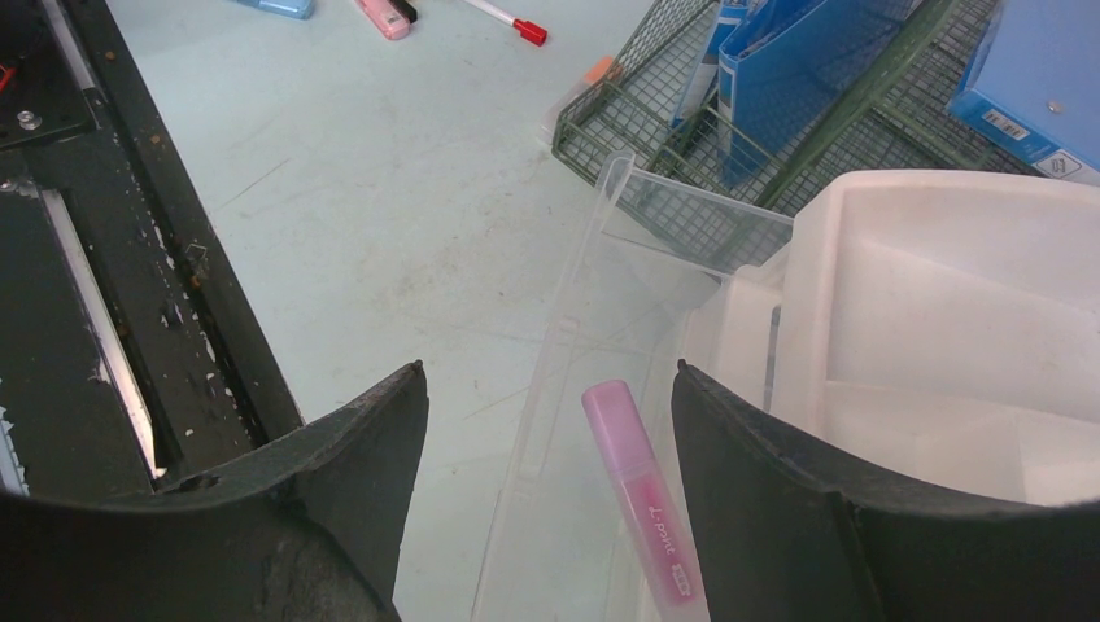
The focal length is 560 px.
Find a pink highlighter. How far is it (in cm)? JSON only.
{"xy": [662, 543], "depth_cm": 23.9}
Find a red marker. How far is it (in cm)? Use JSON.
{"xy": [532, 31], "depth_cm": 54.3}
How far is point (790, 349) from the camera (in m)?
0.23
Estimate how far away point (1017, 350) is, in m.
0.25
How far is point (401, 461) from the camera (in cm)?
12.2
